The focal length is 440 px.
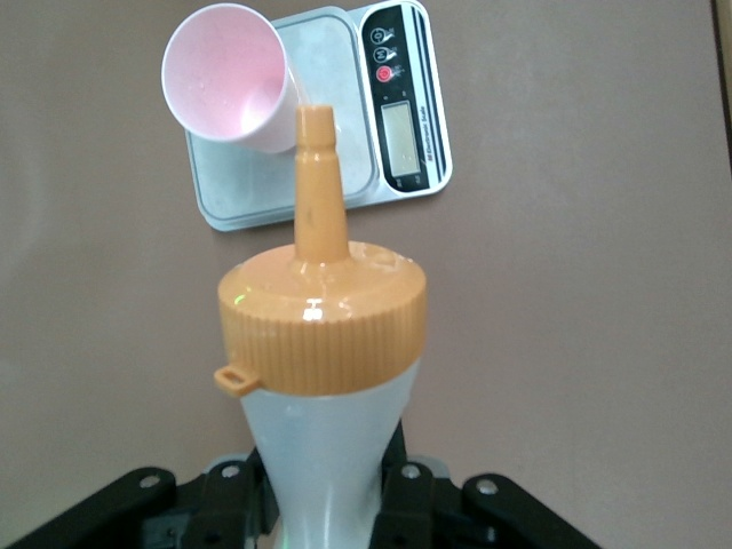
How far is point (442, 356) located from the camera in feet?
1.186

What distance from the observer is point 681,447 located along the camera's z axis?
336 mm

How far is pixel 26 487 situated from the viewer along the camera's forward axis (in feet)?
1.429

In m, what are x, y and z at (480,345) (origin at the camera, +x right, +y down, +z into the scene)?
(0.090, 0.056, 0.356)

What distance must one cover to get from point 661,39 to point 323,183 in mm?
352

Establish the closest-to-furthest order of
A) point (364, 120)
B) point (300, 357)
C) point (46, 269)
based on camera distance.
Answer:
1. point (300, 357)
2. point (364, 120)
3. point (46, 269)

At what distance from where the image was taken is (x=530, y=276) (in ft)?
1.137

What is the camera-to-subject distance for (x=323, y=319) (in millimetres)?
86

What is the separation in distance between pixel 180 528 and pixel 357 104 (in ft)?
0.955

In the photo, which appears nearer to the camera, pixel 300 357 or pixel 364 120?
pixel 300 357

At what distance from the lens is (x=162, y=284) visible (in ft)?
1.302

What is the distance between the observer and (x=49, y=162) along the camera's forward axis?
40.7 cm

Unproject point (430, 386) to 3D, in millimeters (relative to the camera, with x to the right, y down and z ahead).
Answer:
(51, 90, 364)

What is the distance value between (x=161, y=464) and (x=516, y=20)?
0.488 meters

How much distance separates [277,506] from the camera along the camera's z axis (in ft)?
0.420

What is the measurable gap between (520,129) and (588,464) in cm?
26.9

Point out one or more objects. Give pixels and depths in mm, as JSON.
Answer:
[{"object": "nozzle", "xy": [317, 172], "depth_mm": 97}, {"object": "cup", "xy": [224, 76], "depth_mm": 293}, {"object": "sauce bottle", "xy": [326, 440], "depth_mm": 98}]
